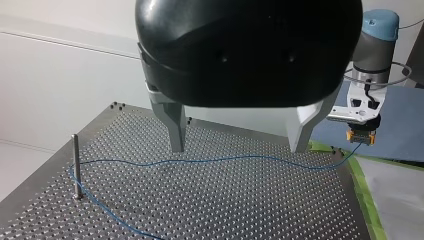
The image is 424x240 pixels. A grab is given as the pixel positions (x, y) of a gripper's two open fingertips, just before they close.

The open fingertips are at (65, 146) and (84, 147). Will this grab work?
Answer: Yes

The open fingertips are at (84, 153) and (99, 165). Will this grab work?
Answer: No

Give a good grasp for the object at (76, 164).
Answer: [[58, 149], [90, 146]]

